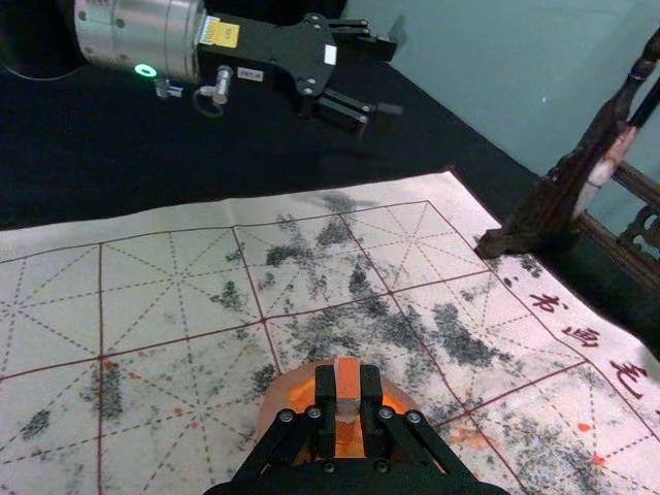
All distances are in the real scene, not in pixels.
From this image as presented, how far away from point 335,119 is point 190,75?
107mm

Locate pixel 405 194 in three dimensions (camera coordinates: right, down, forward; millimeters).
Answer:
(79, -54, 408)

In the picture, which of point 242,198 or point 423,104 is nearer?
point 242,198

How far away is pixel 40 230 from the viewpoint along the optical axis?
305 mm

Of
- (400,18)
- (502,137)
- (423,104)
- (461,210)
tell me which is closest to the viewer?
(461,210)

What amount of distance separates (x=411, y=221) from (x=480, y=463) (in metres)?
0.213

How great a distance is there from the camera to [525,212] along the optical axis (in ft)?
1.076

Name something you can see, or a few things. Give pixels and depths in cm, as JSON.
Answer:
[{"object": "small block", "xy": [348, 384], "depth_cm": 14.8}]

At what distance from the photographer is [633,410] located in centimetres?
24.7

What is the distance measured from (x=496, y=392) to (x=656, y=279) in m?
0.131

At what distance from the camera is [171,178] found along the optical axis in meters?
0.374

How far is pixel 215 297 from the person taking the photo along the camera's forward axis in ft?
0.923

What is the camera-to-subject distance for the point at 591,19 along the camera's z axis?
39.3 centimetres

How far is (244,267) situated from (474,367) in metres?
0.176

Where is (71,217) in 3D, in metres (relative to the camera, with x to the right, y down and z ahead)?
(-0.203, -0.024, 0.320)

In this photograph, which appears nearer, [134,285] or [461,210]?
[134,285]

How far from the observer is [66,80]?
1.586ft

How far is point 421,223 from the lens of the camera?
376 mm
